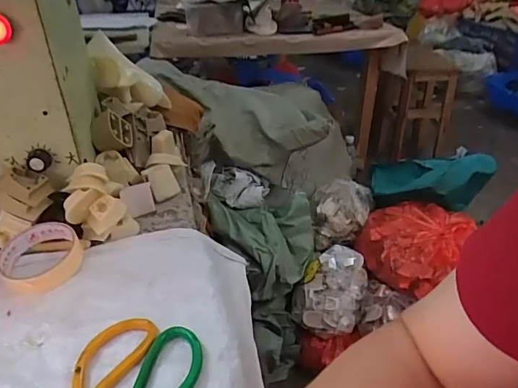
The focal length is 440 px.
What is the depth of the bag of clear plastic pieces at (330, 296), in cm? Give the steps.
Edges: (334, 244), (334, 334)
Actual size: about 23.5 cm
Apparent size = 334 - 244 = 90 px
Depth = focal length * actual size / apparent size = 440 * 23.5 / 90 = 114.9 cm
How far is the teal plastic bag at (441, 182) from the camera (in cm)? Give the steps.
Edges: (370, 185), (494, 173)
Actual size: about 38.2 cm
Apparent size = sqrt((494 - 370)^2 + (185 - 173)^2) = 125 px
Depth = focal length * actual size / apparent size = 440 * 38.2 / 125 = 134.5 cm
